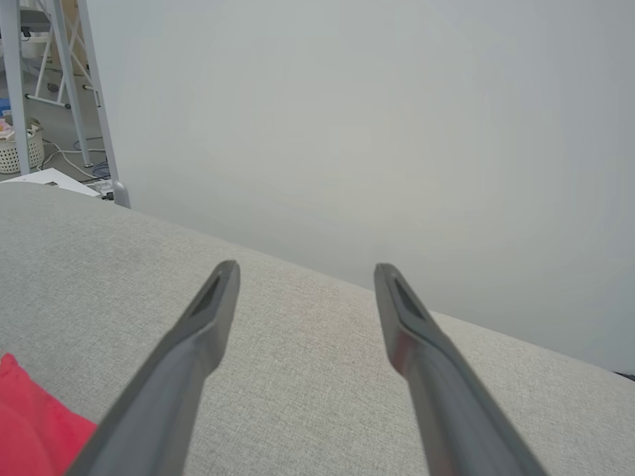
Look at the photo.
Question: The spot at <52, 470> and the spot at <106, 365>: which is further from the camera?
Answer: The spot at <106, 365> is more distant.

Question: Seen from the camera, which is farther off, the spot at <584, 365> or the spot at <476, 231>?
Answer: The spot at <476, 231>, by depth.

Question: Report the depth value at the spot at <186, 48>. I need it in centimetres.
Answer: Depth: 58.9 cm.

Question: How far away from the viewer does the spot at <588, 34> sit in centimetres?
Answer: Close to 40.8 cm.

Question: Give the depth of the spot at <562, 262> relative to the camera. I need it in centimetres.
Answer: Depth: 54.7 cm.

Question: The spot at <562, 262> to the spot at <106, 365>, how far in centimetres?
Answer: Best guess: 63.2 cm.

